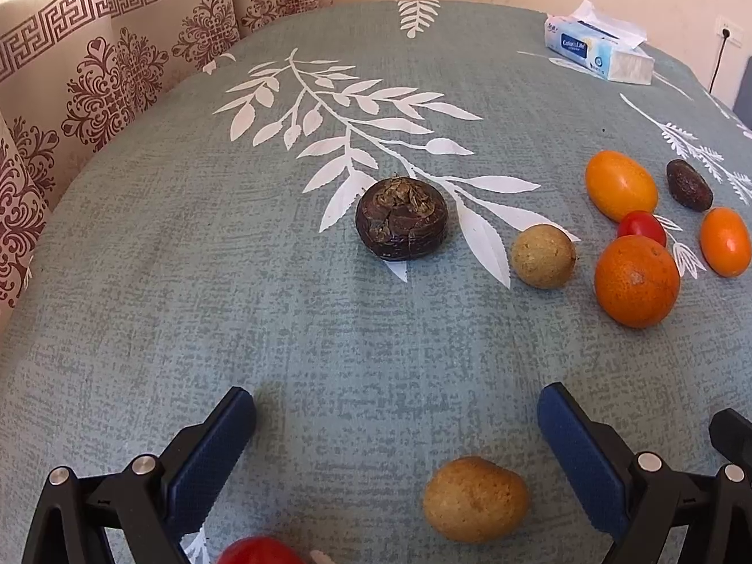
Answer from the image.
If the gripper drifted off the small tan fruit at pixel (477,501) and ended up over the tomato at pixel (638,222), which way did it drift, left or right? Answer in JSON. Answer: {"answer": "right"}
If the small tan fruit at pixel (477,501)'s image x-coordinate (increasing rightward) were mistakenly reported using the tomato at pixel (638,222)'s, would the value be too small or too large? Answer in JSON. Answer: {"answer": "too large"}
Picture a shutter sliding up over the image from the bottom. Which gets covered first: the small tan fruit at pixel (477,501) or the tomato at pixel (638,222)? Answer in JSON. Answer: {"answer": "the small tan fruit"}
